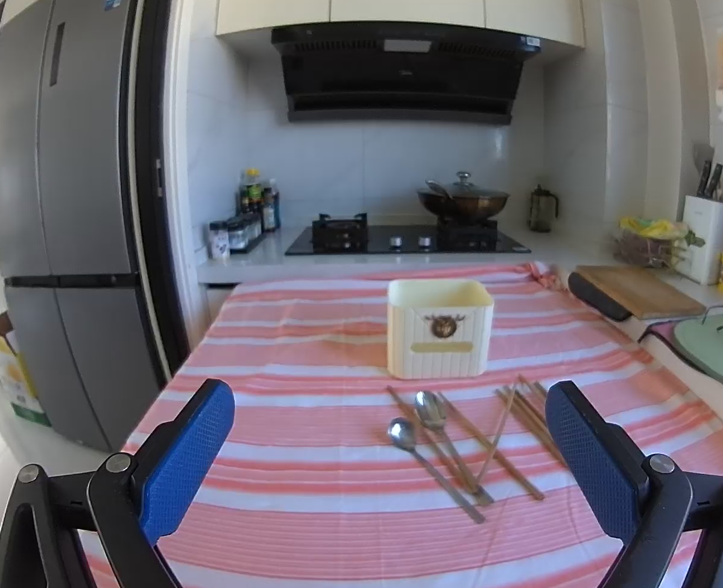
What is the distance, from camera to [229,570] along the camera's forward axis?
26.4cm

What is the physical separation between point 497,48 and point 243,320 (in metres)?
1.15

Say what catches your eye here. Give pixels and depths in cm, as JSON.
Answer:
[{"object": "pink-and-white striped tablecloth", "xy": [301, 361], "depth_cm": 63.4}, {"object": "cream utensil holder", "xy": [441, 329], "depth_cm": 54.5}]

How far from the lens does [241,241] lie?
1124mm

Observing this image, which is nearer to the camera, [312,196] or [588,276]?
[588,276]

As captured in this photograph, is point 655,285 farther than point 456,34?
No

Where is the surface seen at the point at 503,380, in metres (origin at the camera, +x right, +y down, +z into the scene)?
(0.225, 0.140, 0.556)

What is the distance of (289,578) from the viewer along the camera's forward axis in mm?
264

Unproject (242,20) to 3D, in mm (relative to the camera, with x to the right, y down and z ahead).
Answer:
(-409, -876, 927)

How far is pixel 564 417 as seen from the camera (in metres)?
0.09

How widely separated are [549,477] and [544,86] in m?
1.57

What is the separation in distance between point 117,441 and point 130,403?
27.7 cm

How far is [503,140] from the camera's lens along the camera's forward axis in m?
1.41

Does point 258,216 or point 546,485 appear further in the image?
point 258,216

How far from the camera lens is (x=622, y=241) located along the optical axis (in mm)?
953

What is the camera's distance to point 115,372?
1073mm

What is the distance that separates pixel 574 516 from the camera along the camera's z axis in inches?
11.59

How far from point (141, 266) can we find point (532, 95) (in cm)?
162.9
